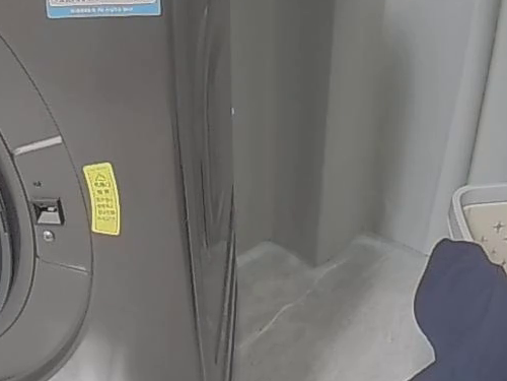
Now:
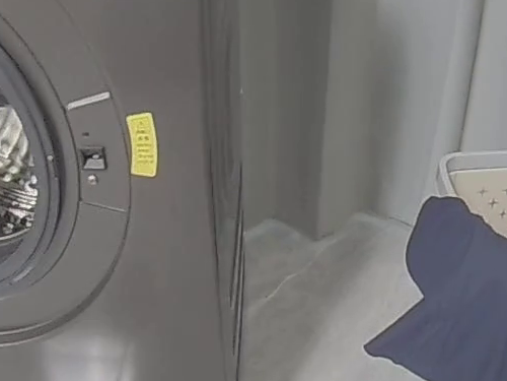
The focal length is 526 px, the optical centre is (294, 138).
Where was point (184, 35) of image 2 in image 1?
[147, 65]
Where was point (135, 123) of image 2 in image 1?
[93, 174]
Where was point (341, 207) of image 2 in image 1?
[342, 230]
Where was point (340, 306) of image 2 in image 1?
[340, 340]
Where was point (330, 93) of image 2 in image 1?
[331, 112]
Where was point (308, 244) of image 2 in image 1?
[307, 270]
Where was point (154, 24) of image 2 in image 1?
[111, 55]
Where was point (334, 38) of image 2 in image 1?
[335, 52]
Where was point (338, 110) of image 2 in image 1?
[339, 129]
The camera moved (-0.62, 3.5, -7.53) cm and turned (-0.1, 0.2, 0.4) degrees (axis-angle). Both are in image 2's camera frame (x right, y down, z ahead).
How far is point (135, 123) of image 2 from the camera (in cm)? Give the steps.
Same point in image 1: (93, 174)
Lens distortion: too large to triangulate
Depth ≈ 40.7 cm
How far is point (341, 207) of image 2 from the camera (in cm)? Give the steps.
Same point in image 1: (342, 230)
Lens distortion: small
With the camera's turn undone = (342, 230) rotated by (0.1, -0.2, -0.4) degrees = (341, 229)
Disparity in y = 229 - 207 = 22 px
Pixels from centre = 229 - 138 = 91 px
Depth = (focal length · move down - pixels from centre · move ahead) / disparity = (526 · 3.5 - 91 · (-7.53)) / 22 = (1841 - (-685.23)) / 22 = 2526.23 / 22 = 114.8 cm
